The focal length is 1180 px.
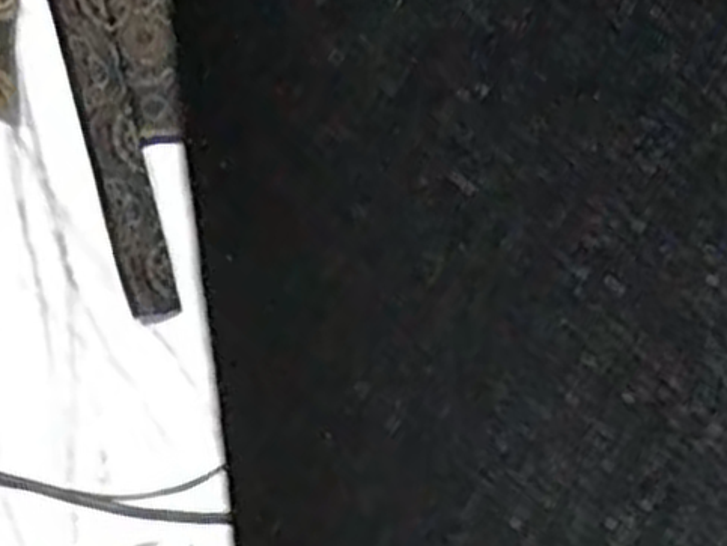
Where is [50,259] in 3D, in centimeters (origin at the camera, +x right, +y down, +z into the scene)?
(-23.0, -1.0, 87.2)

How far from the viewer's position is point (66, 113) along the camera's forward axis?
795 millimetres

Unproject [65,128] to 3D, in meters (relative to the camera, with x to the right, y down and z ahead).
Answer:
(-0.202, -0.098, 0.803)

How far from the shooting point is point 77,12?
2.489ft

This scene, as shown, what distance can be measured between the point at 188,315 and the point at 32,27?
22.7 centimetres

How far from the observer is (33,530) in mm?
925

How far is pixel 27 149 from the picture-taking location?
2.736 feet

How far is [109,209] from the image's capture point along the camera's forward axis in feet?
2.677

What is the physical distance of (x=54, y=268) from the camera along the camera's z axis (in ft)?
2.877

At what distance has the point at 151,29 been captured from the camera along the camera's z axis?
2.540ft

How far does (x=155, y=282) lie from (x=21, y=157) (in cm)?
12.9

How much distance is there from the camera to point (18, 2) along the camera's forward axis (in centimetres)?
75.8

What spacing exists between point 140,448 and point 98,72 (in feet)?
0.942

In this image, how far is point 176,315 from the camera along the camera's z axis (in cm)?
85.7

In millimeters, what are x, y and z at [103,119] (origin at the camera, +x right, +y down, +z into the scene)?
(-173, -102, 789)
